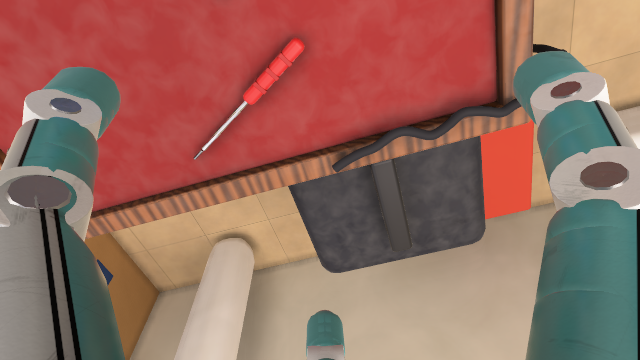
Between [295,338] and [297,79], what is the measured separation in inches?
47.75

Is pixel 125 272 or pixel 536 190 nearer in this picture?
pixel 536 190

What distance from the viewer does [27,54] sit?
0.538 meters

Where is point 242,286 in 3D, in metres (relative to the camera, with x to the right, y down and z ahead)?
(-0.329, 0.452, 1.493)

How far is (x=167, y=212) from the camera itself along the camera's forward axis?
68.4cm

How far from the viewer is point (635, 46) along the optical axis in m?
1.262

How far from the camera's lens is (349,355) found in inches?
52.38

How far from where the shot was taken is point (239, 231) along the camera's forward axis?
171.3cm

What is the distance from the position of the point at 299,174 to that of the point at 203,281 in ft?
3.449

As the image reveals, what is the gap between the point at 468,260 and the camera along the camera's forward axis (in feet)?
4.983

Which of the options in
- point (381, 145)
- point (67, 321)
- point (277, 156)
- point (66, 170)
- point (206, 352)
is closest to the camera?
point (67, 321)

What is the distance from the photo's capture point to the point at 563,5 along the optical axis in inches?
46.67

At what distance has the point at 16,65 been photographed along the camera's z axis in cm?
54.6

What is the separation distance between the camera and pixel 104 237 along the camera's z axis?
1.662m

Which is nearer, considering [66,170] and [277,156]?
[66,170]

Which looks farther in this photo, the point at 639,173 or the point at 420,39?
the point at 420,39

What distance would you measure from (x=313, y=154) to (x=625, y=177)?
0.577 meters

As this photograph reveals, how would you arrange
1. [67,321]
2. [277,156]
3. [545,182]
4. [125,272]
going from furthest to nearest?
[125,272] → [545,182] → [277,156] → [67,321]

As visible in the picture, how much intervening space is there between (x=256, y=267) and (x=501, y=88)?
155.3 centimetres

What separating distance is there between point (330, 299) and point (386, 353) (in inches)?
13.85

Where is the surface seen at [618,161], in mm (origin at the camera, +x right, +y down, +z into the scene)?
(57, -4, 67)

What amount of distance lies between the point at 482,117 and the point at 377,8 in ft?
0.814

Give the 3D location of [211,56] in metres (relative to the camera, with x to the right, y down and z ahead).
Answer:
(-0.168, -0.191, 0.543)
